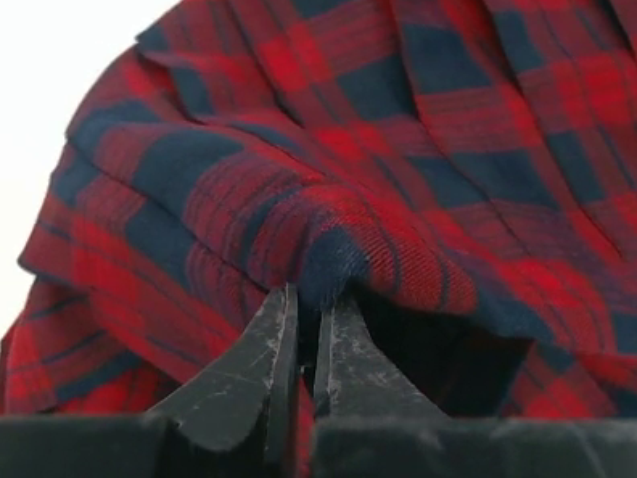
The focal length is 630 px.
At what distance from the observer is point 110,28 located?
0.361m

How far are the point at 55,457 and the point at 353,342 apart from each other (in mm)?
76

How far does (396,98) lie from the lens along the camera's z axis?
0.328 meters

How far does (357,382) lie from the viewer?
0.293 ft

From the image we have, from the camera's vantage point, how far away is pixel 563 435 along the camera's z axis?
0.033 meters

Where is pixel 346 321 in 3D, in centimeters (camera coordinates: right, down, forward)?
(0.5, 1.5, 11.9)

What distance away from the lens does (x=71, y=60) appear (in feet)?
1.171

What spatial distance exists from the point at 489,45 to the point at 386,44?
2.13 inches

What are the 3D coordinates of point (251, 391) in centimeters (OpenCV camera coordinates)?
(-0.9, 2.1, 8.7)

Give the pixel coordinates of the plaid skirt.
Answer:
(464, 111)

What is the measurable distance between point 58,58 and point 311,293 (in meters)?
0.282

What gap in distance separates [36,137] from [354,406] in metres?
0.324

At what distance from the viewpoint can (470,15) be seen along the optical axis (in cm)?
33.2

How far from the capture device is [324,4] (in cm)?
33.6

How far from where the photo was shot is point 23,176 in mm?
349
